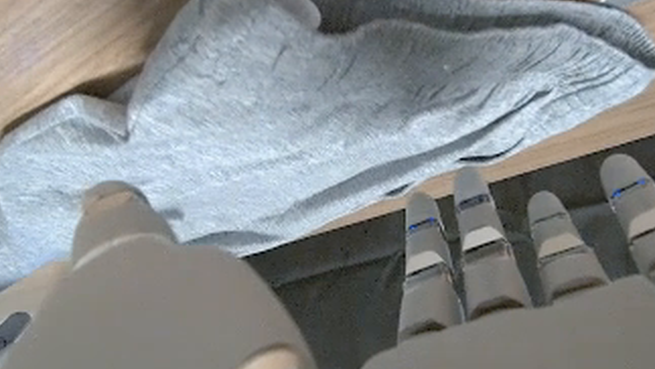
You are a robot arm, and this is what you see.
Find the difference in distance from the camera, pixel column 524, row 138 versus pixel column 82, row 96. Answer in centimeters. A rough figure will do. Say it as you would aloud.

Four centimetres

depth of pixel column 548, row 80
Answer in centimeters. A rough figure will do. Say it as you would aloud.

Twenty-three centimetres

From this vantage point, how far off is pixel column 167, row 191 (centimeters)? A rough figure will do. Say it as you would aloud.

Twenty-eight centimetres

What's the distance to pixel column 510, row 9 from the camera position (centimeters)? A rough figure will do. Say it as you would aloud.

Nineteen centimetres

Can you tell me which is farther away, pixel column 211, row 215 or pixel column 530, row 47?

Pixel column 211, row 215

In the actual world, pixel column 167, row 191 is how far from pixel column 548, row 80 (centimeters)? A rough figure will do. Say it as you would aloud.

Twenty-two centimetres

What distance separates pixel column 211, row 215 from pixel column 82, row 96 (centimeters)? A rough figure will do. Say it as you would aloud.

Fourteen centimetres

